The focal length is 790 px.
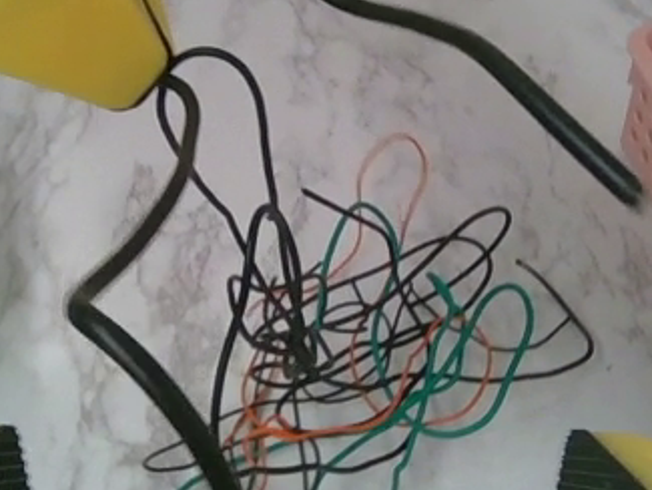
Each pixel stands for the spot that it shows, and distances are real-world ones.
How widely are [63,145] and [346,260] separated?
0.669 ft

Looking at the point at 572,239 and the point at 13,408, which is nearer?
the point at 13,408

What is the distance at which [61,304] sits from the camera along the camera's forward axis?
43.4 cm

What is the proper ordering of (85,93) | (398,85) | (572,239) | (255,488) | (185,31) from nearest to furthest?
1. (85,93)
2. (255,488)
3. (572,239)
4. (398,85)
5. (185,31)

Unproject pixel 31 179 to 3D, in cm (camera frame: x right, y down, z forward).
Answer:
(-18.5, -4.1, 48.6)

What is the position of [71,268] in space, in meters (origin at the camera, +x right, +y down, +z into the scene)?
(-0.145, 0.013, 0.447)

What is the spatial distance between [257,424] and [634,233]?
0.223 meters

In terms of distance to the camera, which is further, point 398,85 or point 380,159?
point 398,85

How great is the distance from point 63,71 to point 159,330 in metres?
0.296

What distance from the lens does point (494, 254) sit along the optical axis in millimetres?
433

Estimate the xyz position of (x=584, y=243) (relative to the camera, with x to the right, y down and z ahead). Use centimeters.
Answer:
(13.8, -0.1, 43.2)

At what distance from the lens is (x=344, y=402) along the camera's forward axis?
39.3 centimetres

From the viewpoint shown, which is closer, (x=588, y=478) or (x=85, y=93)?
(x=588, y=478)

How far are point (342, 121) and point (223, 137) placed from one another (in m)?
0.075

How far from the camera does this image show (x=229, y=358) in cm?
41.0

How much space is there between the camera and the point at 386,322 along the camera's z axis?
41.5 centimetres

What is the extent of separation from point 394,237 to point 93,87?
0.312m

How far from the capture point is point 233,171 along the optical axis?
478 mm

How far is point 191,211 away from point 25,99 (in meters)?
0.163

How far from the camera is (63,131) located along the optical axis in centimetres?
50.7

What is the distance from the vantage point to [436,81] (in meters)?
0.508

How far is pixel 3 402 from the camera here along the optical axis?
404mm

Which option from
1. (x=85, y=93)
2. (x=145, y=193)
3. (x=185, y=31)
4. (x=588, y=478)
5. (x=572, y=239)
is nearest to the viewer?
(x=588, y=478)
